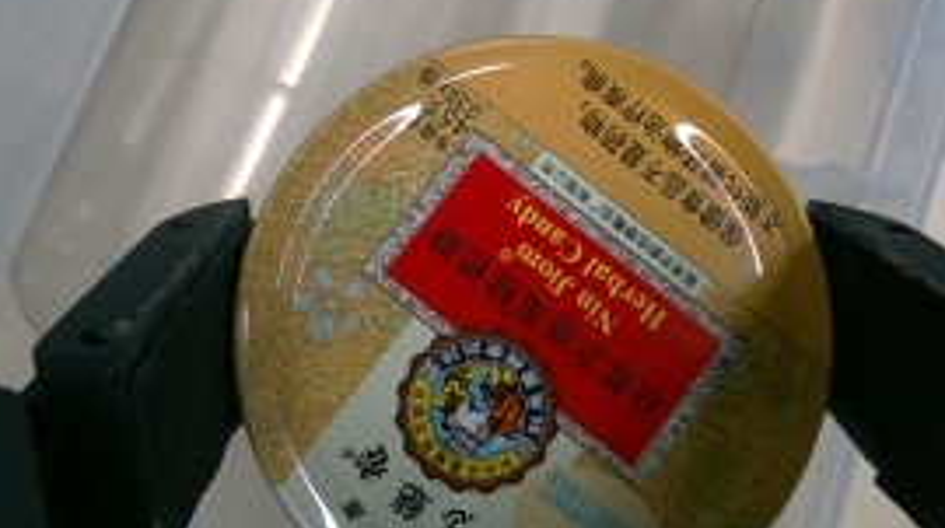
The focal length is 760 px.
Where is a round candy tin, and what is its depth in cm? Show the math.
Pixel: (533, 309)
Edges: (239, 326), (827, 326)
Size in pixels = 827 - 239 = 588 px
Actual size ~ 6.6 cm
Distance from the camera = focal length * actual size / size in pixels = 760 * 6.6 / 588 = 8.5 cm
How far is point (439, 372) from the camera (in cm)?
8.3
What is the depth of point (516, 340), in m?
0.083
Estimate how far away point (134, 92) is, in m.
0.220
